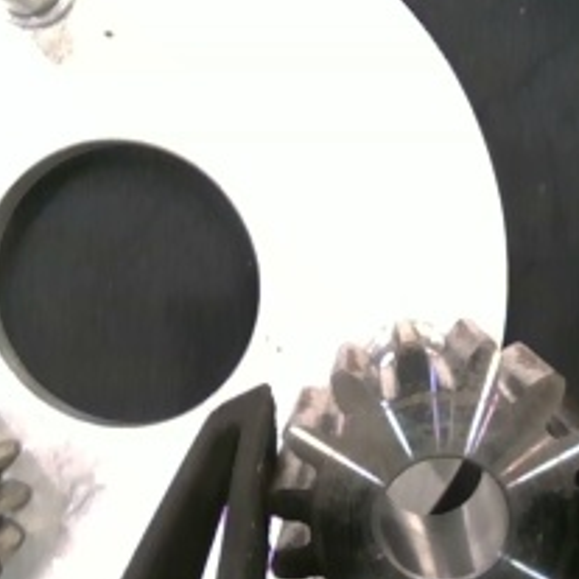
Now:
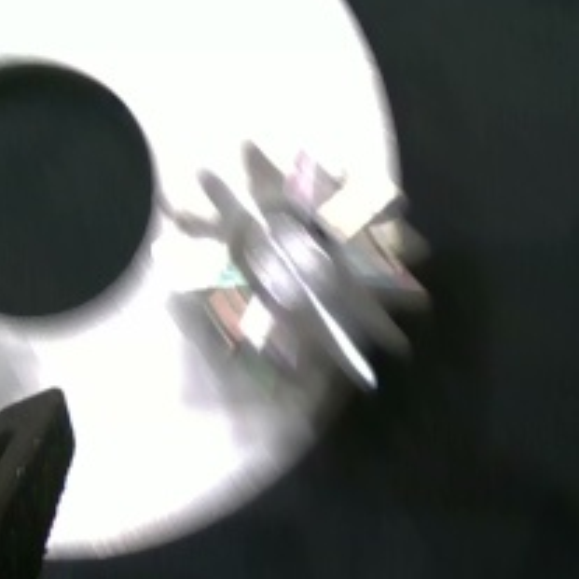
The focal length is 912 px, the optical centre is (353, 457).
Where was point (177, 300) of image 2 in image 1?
hidden
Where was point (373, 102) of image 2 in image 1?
[488, 195]
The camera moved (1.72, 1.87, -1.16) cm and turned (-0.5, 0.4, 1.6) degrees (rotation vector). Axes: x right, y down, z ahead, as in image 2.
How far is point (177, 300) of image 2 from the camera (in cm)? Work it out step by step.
In image 1: hidden, so can't triangulate
Depth ≈ 17.6 cm
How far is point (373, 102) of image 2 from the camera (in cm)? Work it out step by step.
In image 1: (488, 195)
Lens distortion: small
With the camera's turn undone = (488, 195) rotated by (0.5, -0.4, -1.6) degrees = (474, 183)
Parallax in x = 474 − 373 = 101 px
Pixels from centre = 474 − 353 = 121 px
Depth = (focal length × move right − pixels from centre × move ahead) / parallax = (912 × 1.72 − 121 × (-1.16)) / 101 = (1568.64 − (-140.36)) / 101 = 1709 / 101 = 16.9 cm
